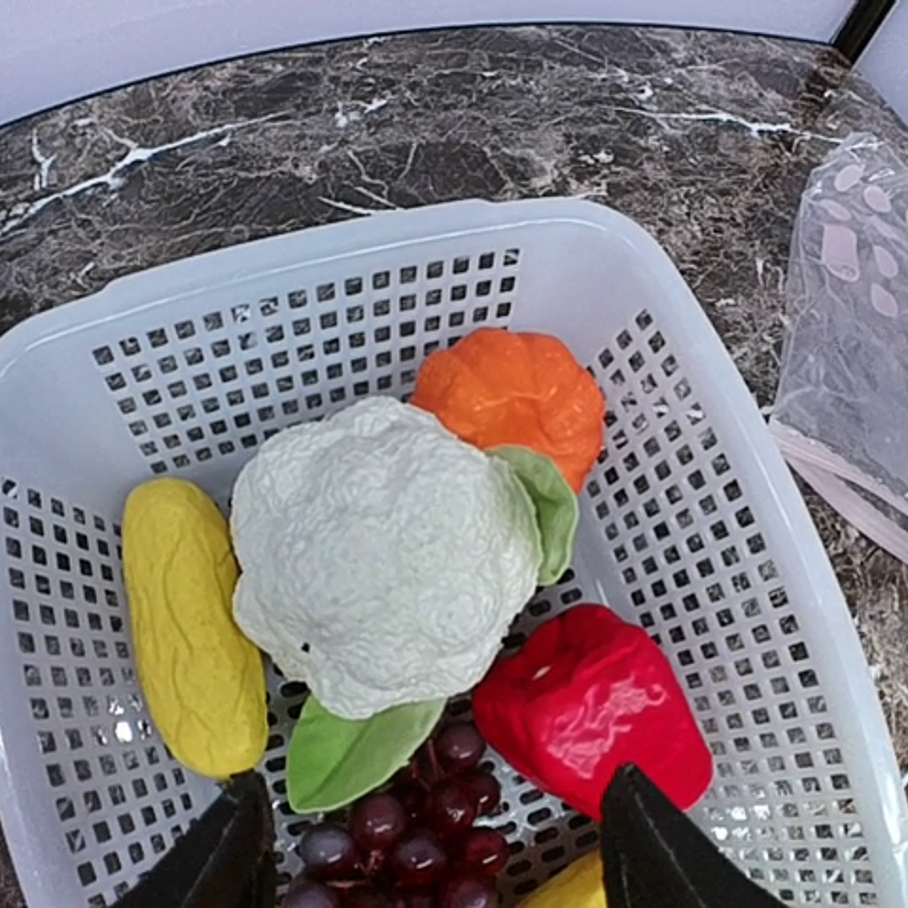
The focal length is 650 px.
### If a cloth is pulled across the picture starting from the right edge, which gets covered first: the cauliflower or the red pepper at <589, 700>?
the red pepper

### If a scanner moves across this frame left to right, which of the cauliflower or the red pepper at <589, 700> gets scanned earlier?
the cauliflower

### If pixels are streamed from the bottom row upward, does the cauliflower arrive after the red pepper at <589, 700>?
yes

